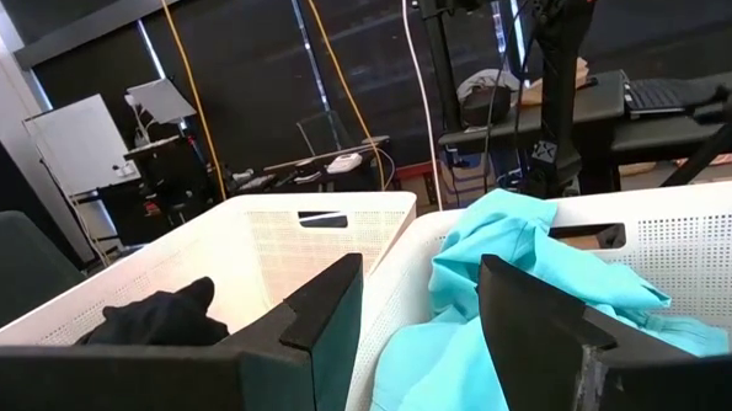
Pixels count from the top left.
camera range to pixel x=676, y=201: 15.4 inches
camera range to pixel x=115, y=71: 140.6 inches
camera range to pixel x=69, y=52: 142.2 inches
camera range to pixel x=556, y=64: 23.7 inches
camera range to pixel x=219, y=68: 132.0 inches
